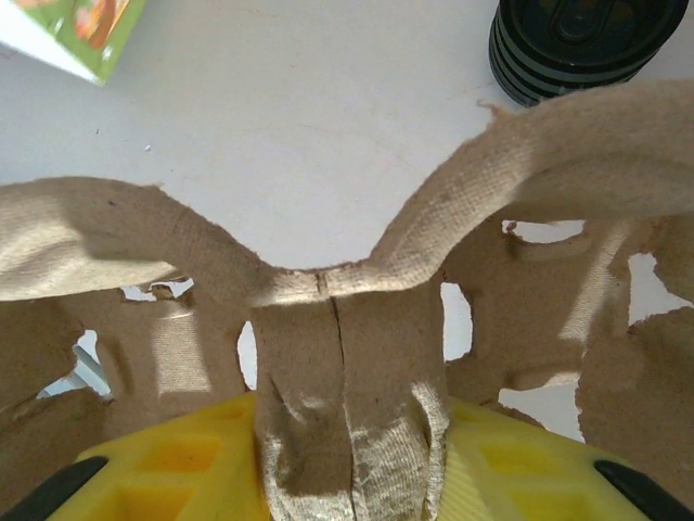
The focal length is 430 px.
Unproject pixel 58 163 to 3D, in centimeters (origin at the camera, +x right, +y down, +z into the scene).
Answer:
(-23.9, -8.1, 35.2)

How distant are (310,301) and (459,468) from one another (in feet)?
0.116

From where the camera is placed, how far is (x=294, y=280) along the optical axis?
0.220 feet

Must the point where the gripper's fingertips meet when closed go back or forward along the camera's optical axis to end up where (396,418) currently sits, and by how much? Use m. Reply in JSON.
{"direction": "back", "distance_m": 0.023}

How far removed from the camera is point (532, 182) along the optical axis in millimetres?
66

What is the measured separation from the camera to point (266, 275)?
6.6 centimetres

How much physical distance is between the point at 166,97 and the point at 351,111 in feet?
0.494

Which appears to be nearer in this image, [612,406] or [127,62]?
[612,406]

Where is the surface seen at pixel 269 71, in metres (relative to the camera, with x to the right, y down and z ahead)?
(-0.057, -0.143, 0.320)

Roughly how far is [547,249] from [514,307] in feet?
0.049

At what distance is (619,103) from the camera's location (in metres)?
0.058

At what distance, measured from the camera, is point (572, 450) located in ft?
0.219

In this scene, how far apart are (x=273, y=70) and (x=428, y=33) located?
0.116 meters

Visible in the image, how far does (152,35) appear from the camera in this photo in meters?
0.339

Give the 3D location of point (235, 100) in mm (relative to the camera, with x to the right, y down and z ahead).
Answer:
(-83, -122, 325)

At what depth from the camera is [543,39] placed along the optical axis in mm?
234

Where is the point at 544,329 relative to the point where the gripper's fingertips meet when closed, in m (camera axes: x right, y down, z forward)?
(0.045, -0.018, 0.005)

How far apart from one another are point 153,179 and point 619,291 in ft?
1.080

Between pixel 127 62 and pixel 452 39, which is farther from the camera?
pixel 127 62

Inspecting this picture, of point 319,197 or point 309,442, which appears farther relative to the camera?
point 319,197

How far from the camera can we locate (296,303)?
0.070 meters

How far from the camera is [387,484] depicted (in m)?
0.072

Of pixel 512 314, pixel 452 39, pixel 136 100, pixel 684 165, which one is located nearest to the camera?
pixel 684 165

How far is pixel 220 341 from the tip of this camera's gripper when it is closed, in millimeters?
35

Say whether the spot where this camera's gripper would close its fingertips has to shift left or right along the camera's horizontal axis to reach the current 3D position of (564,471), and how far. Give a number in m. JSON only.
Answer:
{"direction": "right", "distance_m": 0.031}

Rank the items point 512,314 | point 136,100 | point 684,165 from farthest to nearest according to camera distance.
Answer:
point 136,100
point 512,314
point 684,165
